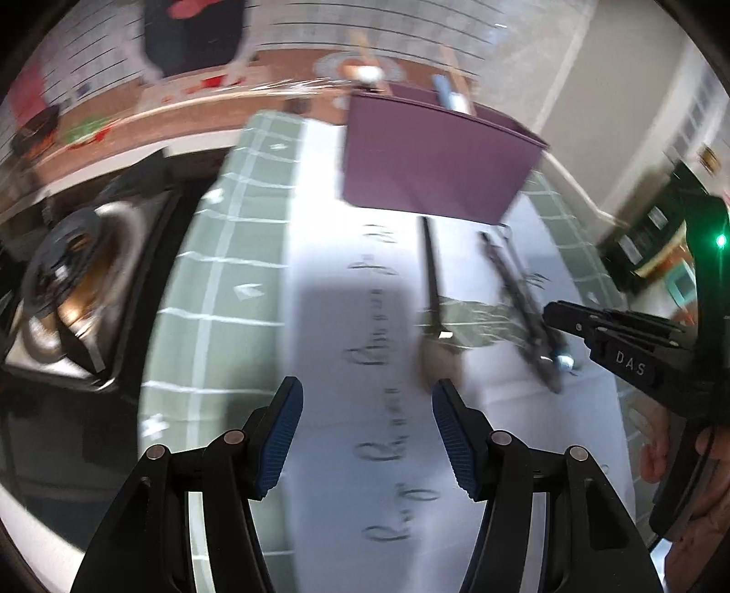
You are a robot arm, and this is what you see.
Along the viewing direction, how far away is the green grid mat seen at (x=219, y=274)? Roughly 17 centimeters
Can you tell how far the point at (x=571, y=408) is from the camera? Roughly 17 centimeters
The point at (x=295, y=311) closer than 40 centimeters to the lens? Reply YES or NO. YES
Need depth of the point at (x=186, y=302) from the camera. Roughly 15 centimeters
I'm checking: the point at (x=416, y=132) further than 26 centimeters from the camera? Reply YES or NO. NO
